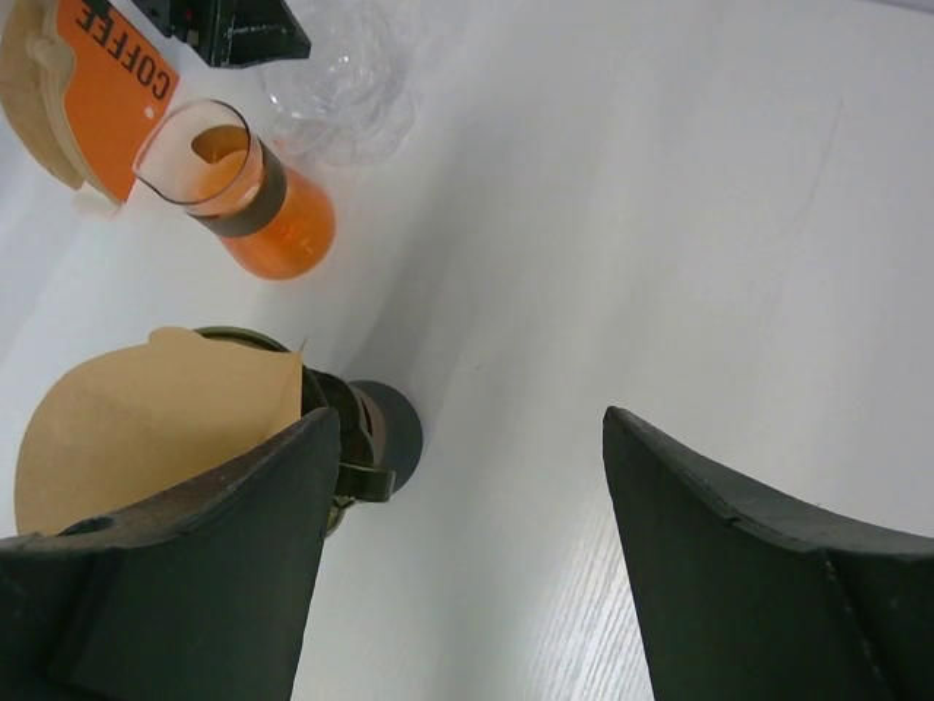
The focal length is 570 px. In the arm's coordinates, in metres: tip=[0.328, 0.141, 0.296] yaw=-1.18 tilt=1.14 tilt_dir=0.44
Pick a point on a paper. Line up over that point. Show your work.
Paper: at (151, 415)
Spot straight below the gripper: (520, 469)
Offset right in the image: about -0.115 m
Offset up in the image: about 0.009 m
Image right, in the arm's axes = (cos(yaw), sin(yaw)) = (cos(-1.18), sin(-1.18)) = (0.381, -0.925)
Image up, in the arm's axes = (-sin(yaw), cos(yaw)) = (0.925, 0.381)
Move = offset right * image right + offset up * image up = -0.115 * (0.381, -0.925) + 0.009 * (0.925, 0.381) = (-0.035, 0.110) m
New position = tip + move = (0.328, 0.141) + (-0.035, 0.110) = (0.293, 0.251) m
Length of the move = sqrt((-0.035)^2 + 0.110^2) = 0.115 m
Lined up before moving (within 0.02 m)? 0.115 >= 0.02, so no
